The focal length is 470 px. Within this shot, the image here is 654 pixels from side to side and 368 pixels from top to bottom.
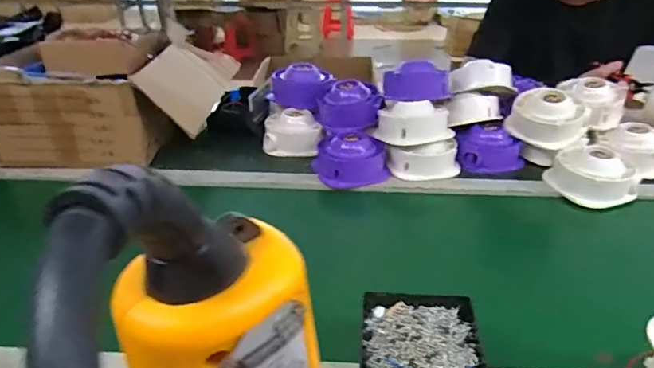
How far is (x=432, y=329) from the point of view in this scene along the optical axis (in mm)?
460

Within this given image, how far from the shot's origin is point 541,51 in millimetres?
1306

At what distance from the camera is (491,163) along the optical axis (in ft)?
3.001

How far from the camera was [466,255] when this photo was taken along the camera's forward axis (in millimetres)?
1081

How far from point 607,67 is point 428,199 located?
52.7 centimetres

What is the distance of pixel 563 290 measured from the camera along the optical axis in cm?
100.1

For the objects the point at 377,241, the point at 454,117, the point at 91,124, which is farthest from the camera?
the point at 377,241

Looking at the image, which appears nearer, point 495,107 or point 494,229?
point 495,107

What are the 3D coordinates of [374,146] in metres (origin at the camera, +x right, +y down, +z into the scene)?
(0.091, -0.069, 0.891)

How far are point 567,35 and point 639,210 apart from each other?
589 mm

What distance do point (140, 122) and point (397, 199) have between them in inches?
21.46

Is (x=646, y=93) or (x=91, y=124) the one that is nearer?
(x=91, y=124)

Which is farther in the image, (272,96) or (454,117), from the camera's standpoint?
(272,96)

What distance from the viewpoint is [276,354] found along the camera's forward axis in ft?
0.336

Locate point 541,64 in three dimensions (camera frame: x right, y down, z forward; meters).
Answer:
(0.597, -0.332, 1.315)

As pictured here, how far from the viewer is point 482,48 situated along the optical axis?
1.338m

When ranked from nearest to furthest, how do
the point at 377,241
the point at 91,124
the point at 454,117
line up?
the point at 91,124 < the point at 454,117 < the point at 377,241

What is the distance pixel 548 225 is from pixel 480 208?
0.149 metres

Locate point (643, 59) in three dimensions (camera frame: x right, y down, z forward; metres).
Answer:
(0.856, -0.335, 1.270)

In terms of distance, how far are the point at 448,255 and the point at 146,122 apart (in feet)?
2.319

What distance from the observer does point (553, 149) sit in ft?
2.922

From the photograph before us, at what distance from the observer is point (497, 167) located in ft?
3.006

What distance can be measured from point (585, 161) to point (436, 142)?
26.2cm
